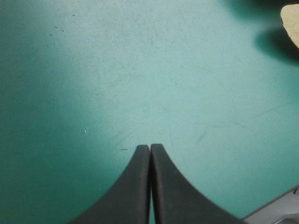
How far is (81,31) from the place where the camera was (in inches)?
12.40

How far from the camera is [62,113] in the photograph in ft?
0.924

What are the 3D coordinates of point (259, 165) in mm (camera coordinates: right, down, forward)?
(138, 80, 287)

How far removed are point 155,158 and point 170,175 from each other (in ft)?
0.047

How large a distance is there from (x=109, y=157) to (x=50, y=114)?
0.088 metres

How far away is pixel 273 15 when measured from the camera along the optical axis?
1.169 ft

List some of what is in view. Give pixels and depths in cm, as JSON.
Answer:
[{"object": "box", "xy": [292, 21], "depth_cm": 31.7}]

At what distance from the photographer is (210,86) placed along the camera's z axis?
1.024ft

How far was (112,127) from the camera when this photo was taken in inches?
11.14

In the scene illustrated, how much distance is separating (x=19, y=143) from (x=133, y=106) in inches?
5.41

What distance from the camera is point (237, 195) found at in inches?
10.76

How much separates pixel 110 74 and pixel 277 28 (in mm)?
258

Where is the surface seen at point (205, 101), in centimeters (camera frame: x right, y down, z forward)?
(7.7, 0.1, 30.5)

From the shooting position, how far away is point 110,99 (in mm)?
293

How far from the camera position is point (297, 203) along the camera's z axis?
10.78 inches
